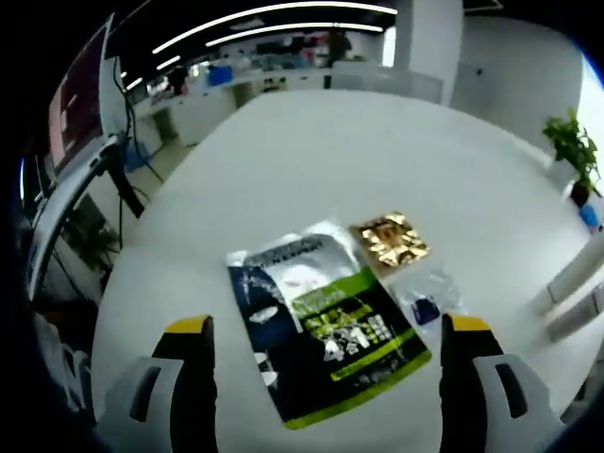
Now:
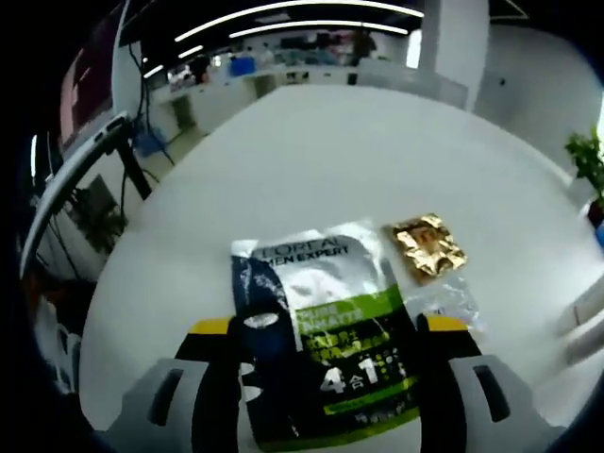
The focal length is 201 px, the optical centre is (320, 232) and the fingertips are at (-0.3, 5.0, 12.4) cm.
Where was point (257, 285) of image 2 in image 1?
[254, 286]
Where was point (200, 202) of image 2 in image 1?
[191, 217]
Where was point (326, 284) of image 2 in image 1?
[310, 275]
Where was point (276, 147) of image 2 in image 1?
[254, 159]
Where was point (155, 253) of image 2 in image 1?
[156, 267]
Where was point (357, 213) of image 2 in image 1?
[331, 212]
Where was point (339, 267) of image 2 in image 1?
[317, 260]
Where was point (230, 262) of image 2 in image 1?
[227, 272]
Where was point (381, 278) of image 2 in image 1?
[355, 263]
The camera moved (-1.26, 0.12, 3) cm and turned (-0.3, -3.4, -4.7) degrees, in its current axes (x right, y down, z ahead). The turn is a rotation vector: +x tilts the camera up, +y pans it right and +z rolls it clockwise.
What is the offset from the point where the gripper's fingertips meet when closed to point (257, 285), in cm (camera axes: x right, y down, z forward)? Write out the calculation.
Match in image 1: (254, 286)
Lens distortion: small
With the camera's turn undone = (254, 286) rotated by (0.3, 3.4, 4.7) degrees = (263, 279)
Shift in x = 263 − 257 = 6 px, too small to triangulate
Depth ≈ 13.4 cm
Right of the camera ≈ -4.5 cm
Down from the camera ≈ 3.8 cm
Offset = (right, down, depth) − fingertips = (-4.5, 3.8, 13.4) − (-0.3, 5.0, 12.4) = (-4.2, -1.2, 1.0) cm
Between the fingers? maybe
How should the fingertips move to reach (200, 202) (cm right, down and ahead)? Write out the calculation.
Match in image 1: (191, 217)
Lens distortion: too large to triangulate
Depth ≈ 19.9 cm
Right of the camera ≈ -13.9 cm
Down from the camera ≈ -3.5 cm
Offset = (right, down, depth) − fingertips = (-13.9, -3.5, 19.9) − (-0.3, 5.0, 12.4) = (-13.6, -8.5, 7.5) cm
Between the fingers? no
